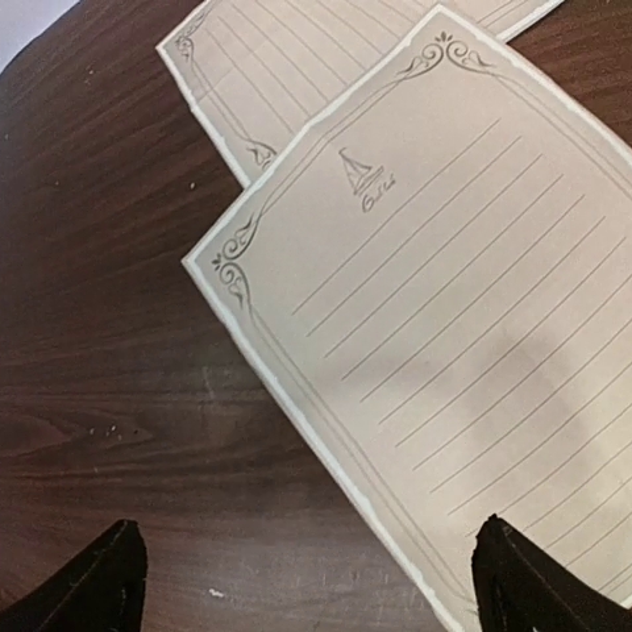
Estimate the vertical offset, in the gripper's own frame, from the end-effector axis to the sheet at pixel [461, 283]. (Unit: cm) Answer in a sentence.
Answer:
The up/down move of the end effector in its own frame that lines it up with the sheet at pixel [461, 283] is 3.0 cm up.
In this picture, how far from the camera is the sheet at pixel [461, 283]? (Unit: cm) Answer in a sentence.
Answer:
The z-distance from the camera to the sheet at pixel [461, 283] is 16.9 cm.
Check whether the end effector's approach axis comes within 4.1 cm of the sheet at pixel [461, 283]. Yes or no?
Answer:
No.
